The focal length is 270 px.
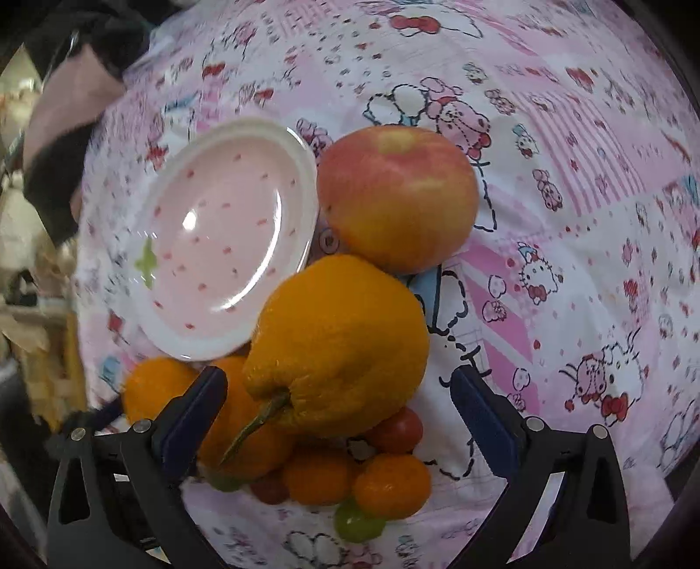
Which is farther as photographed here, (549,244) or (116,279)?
(116,279)

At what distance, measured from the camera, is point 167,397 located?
0.142 meters

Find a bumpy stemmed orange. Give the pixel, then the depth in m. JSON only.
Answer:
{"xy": [346, 342], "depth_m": 0.085}

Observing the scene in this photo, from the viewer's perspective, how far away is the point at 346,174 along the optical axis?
111 mm

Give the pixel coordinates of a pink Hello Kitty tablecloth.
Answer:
(569, 219)

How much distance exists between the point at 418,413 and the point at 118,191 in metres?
0.421

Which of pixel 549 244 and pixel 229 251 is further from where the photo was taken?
pixel 229 251

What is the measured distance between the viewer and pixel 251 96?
211mm

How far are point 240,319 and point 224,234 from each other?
76mm

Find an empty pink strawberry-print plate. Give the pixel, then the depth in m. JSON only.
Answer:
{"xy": [280, 131], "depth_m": 0.173}

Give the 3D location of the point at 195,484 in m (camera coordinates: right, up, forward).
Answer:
(-0.132, -0.178, 0.174)

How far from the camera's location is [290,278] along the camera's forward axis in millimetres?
110

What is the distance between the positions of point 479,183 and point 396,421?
0.497 feet

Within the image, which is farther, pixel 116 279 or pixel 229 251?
pixel 116 279

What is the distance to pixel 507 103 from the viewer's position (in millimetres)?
131

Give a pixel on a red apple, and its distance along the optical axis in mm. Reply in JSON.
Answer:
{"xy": [398, 197], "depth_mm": 101}

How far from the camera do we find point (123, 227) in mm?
242

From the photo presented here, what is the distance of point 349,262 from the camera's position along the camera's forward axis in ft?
0.363

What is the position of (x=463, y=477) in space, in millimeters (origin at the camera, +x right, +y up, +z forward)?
(77, -115, 124)

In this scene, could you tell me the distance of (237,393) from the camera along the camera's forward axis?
123mm

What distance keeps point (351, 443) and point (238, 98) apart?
0.327m
